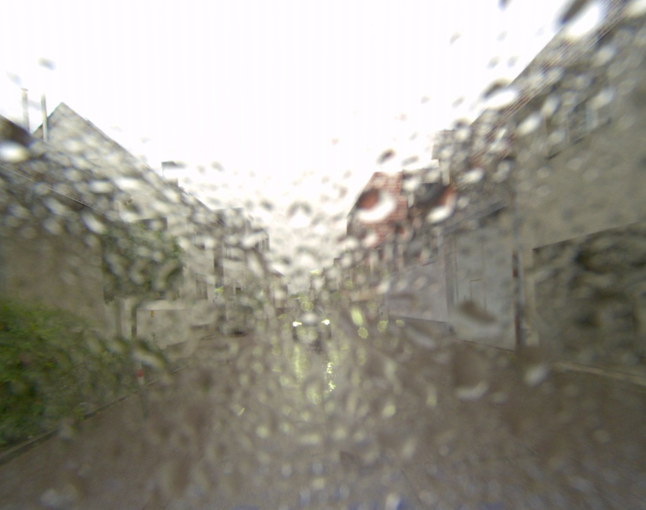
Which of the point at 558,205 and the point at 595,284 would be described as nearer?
the point at 558,205

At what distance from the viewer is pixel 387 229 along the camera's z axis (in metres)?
24.9

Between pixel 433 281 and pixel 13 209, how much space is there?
489 inches

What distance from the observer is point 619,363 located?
8.37 meters

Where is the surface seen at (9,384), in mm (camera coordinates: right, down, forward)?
(-3643, 1505, 4536)

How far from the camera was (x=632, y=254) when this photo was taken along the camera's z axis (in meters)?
8.62

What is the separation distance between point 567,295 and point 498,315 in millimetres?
2402

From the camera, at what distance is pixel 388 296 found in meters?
21.8

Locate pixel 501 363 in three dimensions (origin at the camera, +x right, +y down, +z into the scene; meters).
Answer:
(4.06, 2.50, 9.19)

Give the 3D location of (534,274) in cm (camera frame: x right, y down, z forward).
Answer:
(433, 45, 852)

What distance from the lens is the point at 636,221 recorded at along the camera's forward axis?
6.00 m

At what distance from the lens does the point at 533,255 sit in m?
8.55

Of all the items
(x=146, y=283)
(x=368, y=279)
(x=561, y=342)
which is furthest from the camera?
(x=368, y=279)

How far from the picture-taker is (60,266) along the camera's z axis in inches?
297

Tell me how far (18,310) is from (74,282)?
2.85 metres

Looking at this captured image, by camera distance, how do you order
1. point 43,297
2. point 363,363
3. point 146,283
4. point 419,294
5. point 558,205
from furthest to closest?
point 419,294, point 363,363, point 146,283, point 558,205, point 43,297

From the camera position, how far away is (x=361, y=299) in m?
28.4

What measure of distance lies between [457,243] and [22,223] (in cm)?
1158

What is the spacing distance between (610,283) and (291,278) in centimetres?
4988

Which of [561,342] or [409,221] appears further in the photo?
[409,221]

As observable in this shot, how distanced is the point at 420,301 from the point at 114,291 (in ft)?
36.9

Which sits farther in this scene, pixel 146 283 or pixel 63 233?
pixel 146 283

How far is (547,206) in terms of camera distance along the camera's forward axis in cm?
809
